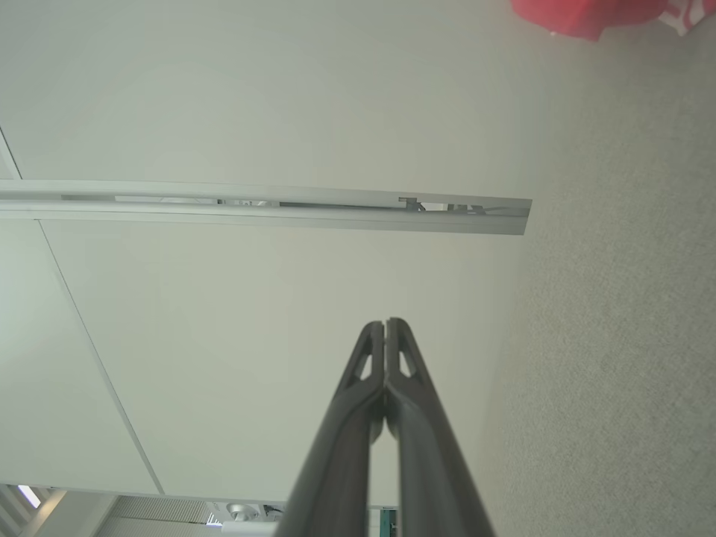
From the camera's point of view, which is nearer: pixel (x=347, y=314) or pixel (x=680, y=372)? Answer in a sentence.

Between pixel (x=680, y=372) and pixel (x=347, y=314), the nearer to the camera turns out to be pixel (x=680, y=372).

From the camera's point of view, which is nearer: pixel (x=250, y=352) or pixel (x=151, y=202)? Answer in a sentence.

Between pixel (x=151, y=202) and pixel (x=250, y=352), the nearer to the camera turns out to be pixel (x=151, y=202).

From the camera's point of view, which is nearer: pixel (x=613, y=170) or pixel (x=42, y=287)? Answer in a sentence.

Between pixel (x=42, y=287) and pixel (x=613, y=170), the nearer to the camera turns out to be pixel (x=613, y=170).

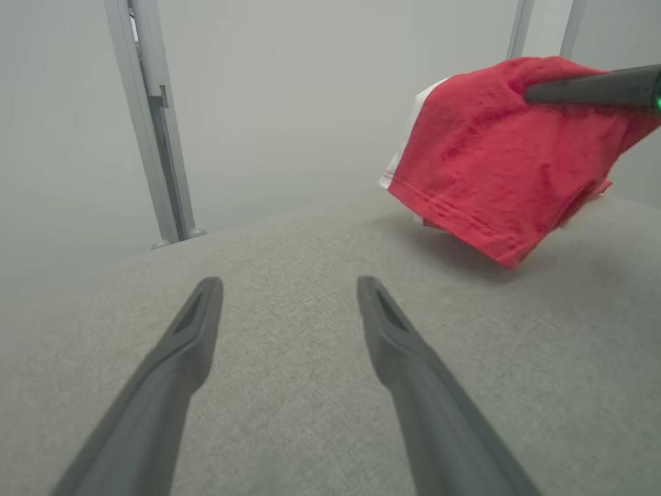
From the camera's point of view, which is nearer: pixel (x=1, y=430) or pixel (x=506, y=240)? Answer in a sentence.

Between pixel (x=506, y=240) and pixel (x=1, y=430), the nearer to the camera turns out to be pixel (x=1, y=430).

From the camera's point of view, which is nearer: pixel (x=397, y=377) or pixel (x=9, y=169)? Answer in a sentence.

Between pixel (x=9, y=169) and pixel (x=397, y=377), the nearer to the camera turns out to be pixel (x=397, y=377).

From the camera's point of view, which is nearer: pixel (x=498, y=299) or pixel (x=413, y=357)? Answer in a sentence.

Between pixel (x=413, y=357) and pixel (x=498, y=299), the nearer to the camera turns out to be pixel (x=413, y=357).

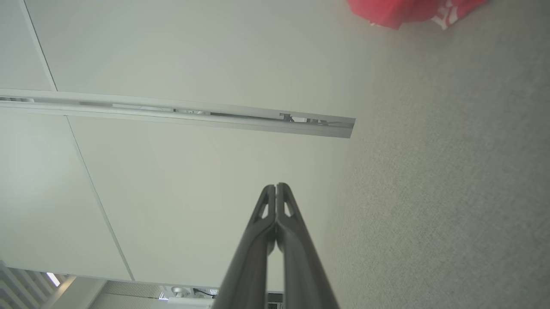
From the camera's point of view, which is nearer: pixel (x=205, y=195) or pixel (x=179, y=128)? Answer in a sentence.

Between pixel (x=179, y=128) and pixel (x=205, y=195), the nearer to the camera turns out to be pixel (x=179, y=128).

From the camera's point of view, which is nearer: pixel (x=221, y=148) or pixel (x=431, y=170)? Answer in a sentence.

Between pixel (x=431, y=170) and pixel (x=221, y=148), the nearer to the camera turns out to be pixel (x=431, y=170).

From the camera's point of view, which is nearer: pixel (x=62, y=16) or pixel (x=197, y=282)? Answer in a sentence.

Between pixel (x=197, y=282) and pixel (x=62, y=16), the nearer to the camera turns out to be pixel (x=62, y=16).

